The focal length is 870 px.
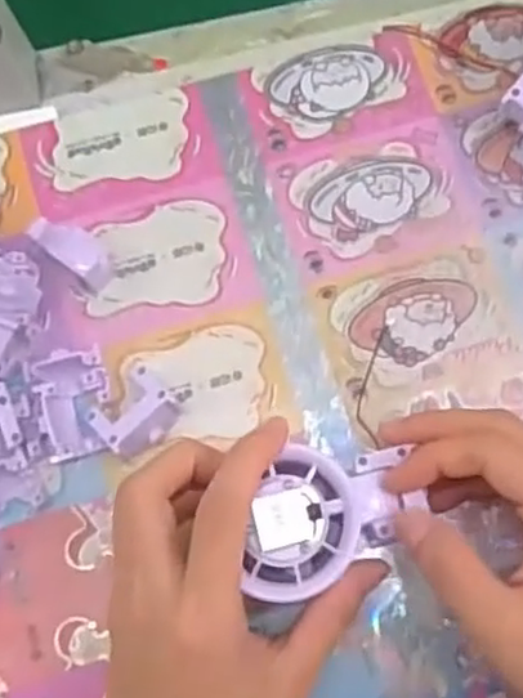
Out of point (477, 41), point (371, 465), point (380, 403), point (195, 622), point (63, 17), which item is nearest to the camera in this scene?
point (195, 622)

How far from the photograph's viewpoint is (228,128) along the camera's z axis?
0.43 meters

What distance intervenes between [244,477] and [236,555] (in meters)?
0.03

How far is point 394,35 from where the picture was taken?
1.449ft

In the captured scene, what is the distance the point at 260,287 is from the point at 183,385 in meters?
0.06

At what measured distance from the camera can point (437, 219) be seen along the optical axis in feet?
1.37

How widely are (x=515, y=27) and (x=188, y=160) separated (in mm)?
184

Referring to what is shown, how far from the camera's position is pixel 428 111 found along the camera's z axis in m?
0.43

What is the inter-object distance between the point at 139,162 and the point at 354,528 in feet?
0.69

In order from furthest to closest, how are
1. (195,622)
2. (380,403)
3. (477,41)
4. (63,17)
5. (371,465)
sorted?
(63,17) → (477,41) → (380,403) → (371,465) → (195,622)

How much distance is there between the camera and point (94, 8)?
736mm

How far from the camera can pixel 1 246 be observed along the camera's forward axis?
415mm

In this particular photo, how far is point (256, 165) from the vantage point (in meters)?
0.43

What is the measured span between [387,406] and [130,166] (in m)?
0.17

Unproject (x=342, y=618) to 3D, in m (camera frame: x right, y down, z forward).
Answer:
(0.033, 0.108, 0.350)

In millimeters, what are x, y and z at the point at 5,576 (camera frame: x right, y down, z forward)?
(-109, 97, 390)

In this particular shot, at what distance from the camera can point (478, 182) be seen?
0.42 meters

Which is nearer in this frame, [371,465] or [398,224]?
[371,465]

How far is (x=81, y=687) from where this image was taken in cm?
37.9

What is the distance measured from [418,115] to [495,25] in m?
0.07

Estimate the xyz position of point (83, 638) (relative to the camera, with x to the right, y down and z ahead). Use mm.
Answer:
(-75, 123, 383)

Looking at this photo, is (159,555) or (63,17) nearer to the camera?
(159,555)
